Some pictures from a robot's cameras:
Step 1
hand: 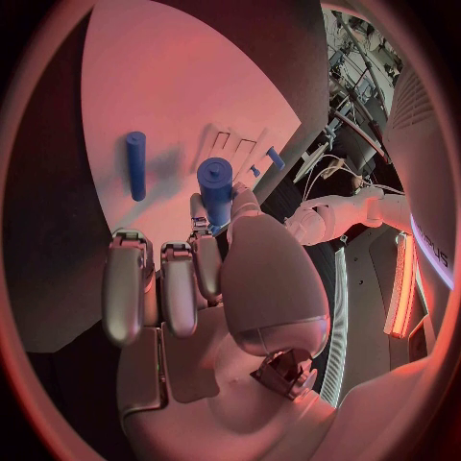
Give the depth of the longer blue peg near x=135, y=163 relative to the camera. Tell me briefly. 3.0 inches from the camera.
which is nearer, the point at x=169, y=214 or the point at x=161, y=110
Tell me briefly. The point at x=161, y=110, it seems.
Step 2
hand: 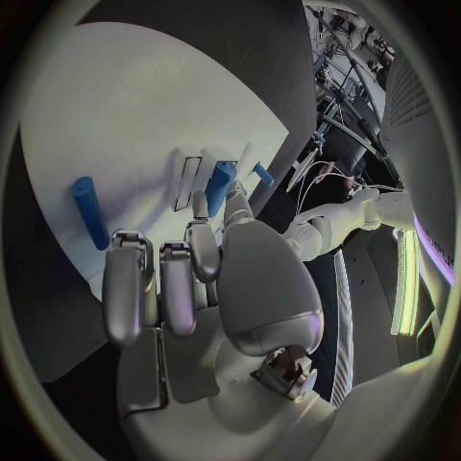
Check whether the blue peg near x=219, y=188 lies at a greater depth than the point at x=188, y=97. yes
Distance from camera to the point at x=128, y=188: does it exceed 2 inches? yes
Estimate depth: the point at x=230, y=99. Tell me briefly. 4.0 inches, roughly.
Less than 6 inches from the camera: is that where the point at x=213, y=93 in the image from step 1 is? yes
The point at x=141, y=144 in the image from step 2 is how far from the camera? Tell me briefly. Depth: 2.9 inches.
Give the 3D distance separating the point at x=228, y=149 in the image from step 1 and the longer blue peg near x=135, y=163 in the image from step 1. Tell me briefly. Roughly 4.1 inches in a straight line.
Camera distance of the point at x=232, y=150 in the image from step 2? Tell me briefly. About 6.4 inches from the camera.
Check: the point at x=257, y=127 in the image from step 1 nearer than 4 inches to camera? no
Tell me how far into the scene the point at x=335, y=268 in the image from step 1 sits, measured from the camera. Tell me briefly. Around 86.2 inches.
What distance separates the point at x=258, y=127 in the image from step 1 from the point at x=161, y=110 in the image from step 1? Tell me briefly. Close to 5.9 inches.
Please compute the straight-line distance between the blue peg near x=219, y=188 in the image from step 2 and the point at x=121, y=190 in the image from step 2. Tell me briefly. 3.8 inches or so.
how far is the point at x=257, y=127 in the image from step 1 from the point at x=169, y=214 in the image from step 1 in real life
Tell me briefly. Close to 6.7 inches.
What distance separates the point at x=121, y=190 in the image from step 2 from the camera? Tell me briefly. I'd estimate 3.2 inches.
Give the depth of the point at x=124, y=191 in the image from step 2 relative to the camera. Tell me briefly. Somewhere near 3.3 inches.
